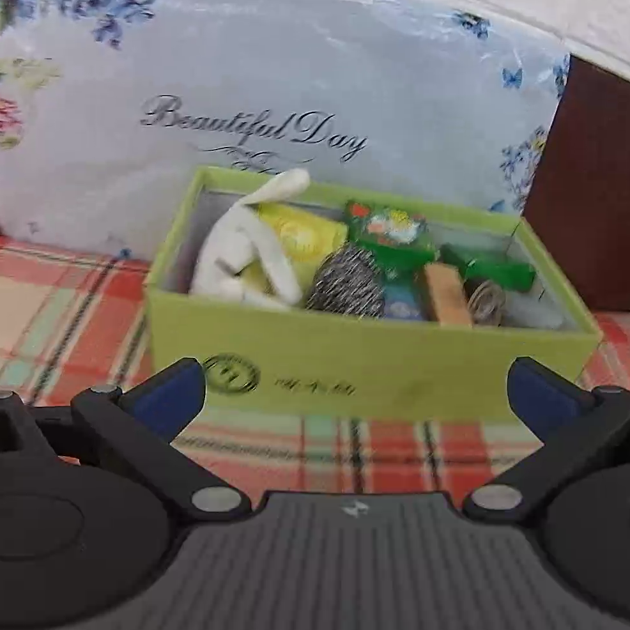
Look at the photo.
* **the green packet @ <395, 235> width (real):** 6 centimeters
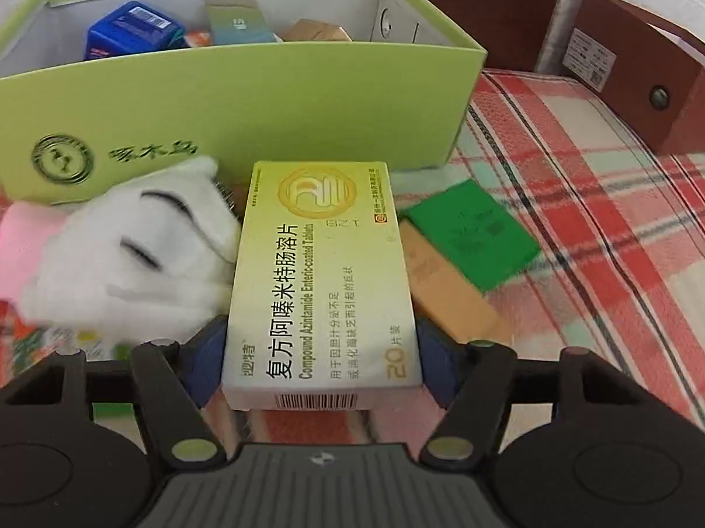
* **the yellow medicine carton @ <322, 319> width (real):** 6 centimeters
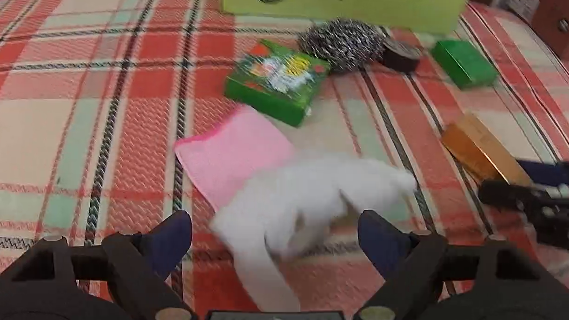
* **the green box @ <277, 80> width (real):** 6 centimeters
